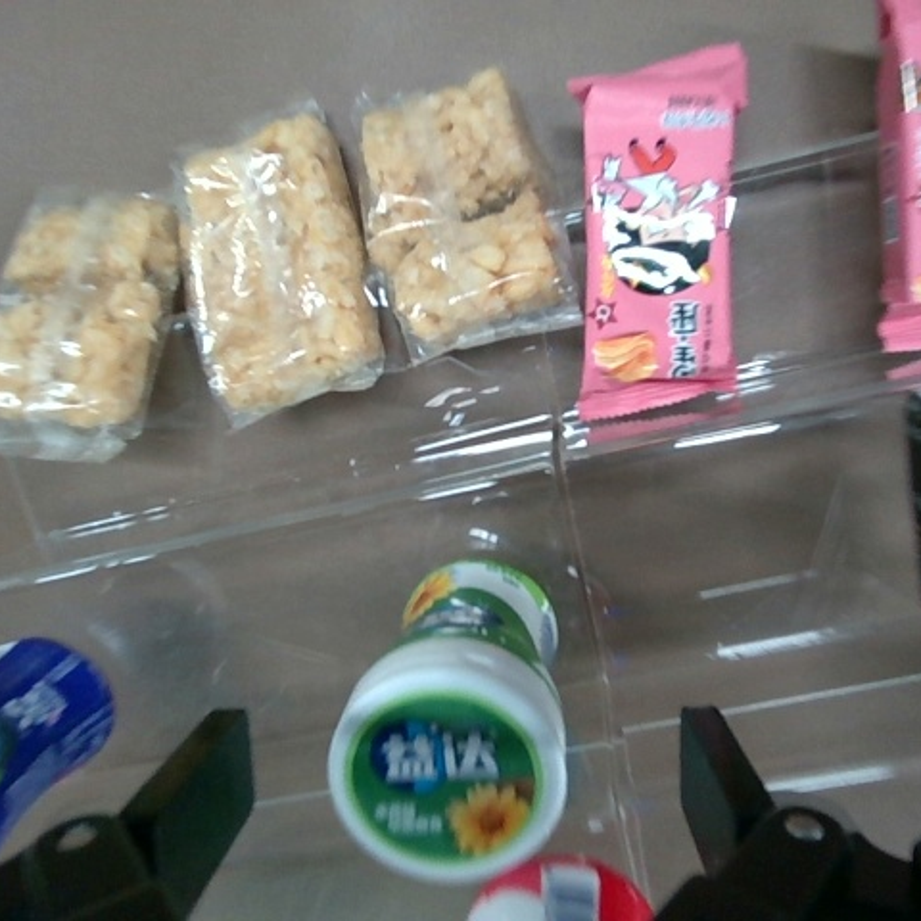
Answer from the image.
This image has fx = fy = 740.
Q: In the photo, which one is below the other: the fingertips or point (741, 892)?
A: point (741, 892)
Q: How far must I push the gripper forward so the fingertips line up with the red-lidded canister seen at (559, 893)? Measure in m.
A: 0.018 metres
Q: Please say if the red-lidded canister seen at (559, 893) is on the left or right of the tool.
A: right
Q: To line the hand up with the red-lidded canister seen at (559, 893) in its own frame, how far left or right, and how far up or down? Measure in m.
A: right: 0.020 metres / down: 0.055 metres
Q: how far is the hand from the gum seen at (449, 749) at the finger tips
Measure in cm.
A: 1.7 centimetres
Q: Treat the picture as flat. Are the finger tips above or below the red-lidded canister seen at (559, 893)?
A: above
